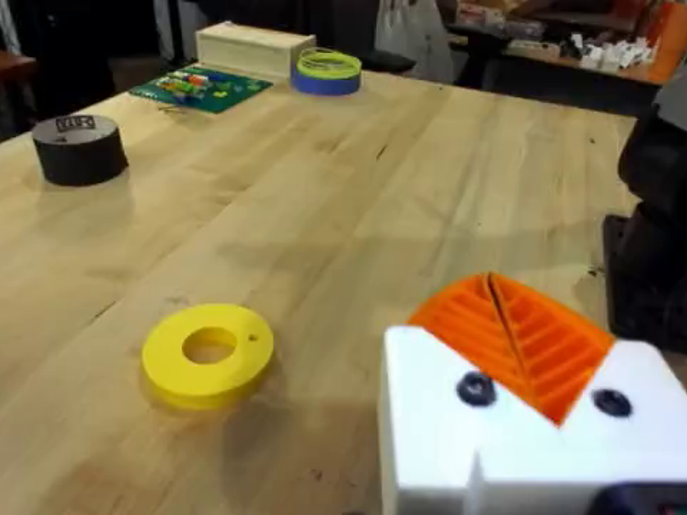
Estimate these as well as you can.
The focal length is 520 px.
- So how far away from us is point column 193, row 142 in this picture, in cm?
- Approx. 68 cm.
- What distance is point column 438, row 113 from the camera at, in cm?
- Approx. 83 cm.
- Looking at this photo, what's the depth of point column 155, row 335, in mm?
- Approx. 372 mm.
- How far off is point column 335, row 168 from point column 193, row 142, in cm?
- Approx. 19 cm.
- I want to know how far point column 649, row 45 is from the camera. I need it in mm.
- Approx. 1585 mm.
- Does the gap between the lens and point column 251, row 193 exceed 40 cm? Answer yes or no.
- Yes.
